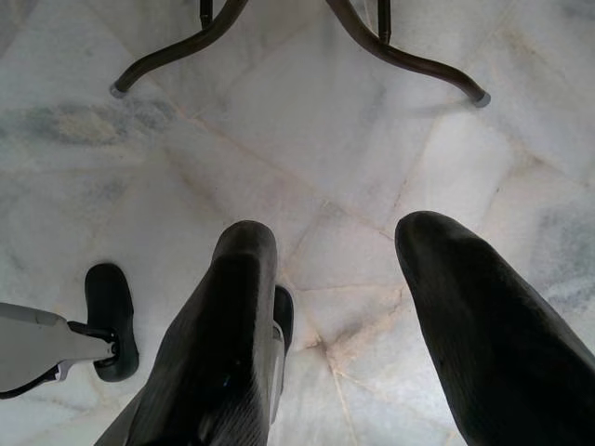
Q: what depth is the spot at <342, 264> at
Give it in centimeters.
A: approximately 63.3 centimeters
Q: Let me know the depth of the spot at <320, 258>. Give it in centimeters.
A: approximately 63.4 centimeters
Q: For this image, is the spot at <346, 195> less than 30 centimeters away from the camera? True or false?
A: false
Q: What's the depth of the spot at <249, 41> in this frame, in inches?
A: approximately 25.4 inches
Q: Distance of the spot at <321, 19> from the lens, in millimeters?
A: approximately 645 millimeters
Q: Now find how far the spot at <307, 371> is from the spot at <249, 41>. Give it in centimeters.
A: approximately 57.3 centimeters
